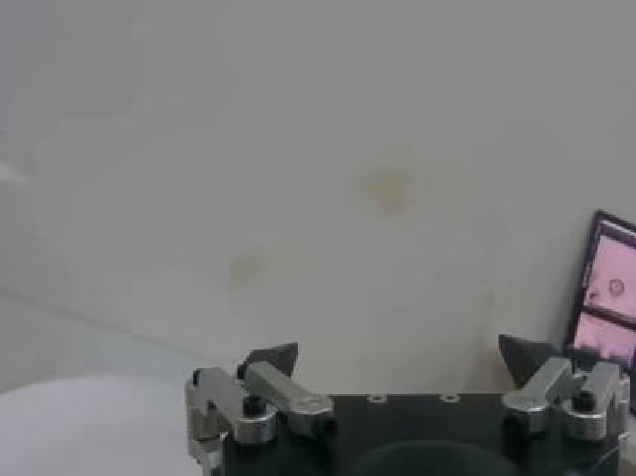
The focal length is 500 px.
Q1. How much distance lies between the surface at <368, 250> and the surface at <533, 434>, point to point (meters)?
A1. 0.606 m

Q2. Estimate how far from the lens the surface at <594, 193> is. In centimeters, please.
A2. 76.3 cm

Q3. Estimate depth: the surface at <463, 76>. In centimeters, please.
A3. 73.7 cm

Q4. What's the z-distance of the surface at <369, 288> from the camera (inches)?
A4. 29.6 in

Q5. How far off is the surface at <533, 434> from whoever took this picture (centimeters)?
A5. 14.4 cm

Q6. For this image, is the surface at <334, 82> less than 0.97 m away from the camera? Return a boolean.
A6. true

